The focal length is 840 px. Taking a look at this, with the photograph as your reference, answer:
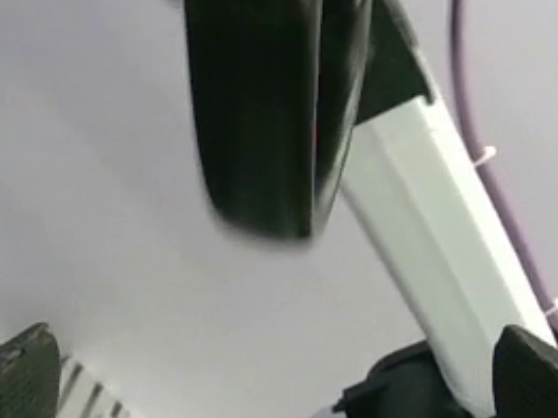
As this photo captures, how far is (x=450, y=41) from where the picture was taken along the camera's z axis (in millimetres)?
698

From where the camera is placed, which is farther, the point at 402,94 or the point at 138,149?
the point at 138,149

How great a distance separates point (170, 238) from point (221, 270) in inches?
2.21

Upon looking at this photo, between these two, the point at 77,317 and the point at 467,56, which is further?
the point at 77,317

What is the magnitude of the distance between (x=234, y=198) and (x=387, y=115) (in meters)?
0.21

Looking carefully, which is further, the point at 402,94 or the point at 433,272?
the point at 433,272

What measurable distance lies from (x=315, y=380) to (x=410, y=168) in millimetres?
519

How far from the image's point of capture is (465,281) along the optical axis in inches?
14.63

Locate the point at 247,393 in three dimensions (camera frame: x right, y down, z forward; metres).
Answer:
(-0.032, 0.188, 0.841)

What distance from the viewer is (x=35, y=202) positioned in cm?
77.1

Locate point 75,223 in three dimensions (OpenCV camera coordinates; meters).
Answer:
(-0.188, 0.014, 0.776)

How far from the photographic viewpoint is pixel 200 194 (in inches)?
29.58

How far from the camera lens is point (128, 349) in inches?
32.70

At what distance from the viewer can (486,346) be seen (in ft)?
1.28

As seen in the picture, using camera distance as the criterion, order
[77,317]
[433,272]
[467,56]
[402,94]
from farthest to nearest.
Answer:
1. [77,317]
2. [467,56]
3. [433,272]
4. [402,94]

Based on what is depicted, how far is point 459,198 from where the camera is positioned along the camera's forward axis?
0.35m

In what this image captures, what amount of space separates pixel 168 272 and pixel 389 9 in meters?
0.52

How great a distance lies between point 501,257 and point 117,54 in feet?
1.43

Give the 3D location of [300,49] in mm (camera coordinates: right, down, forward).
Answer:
(3, -19, 100)

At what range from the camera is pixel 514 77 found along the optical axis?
709mm

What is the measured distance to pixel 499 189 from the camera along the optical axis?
2.487 ft

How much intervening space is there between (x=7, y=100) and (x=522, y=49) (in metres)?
0.44

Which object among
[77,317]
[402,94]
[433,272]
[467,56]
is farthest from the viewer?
[77,317]
